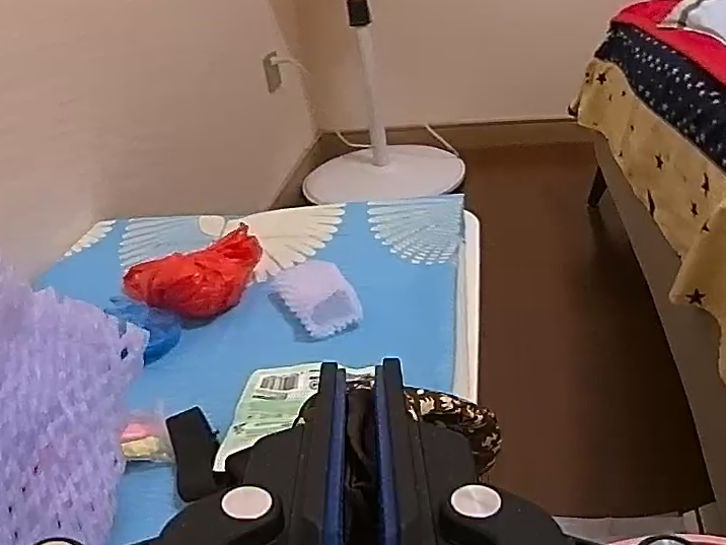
(1) Is a gripper opening of 10 centimetres wide enough to fit around the red bag at pixel <203, 282>? (Y/N)
Solution: Y.
(2) left or right: which way must the red bag at pixel <203, 282> shift to be centred horizontally in the frame?
Solution: Right.
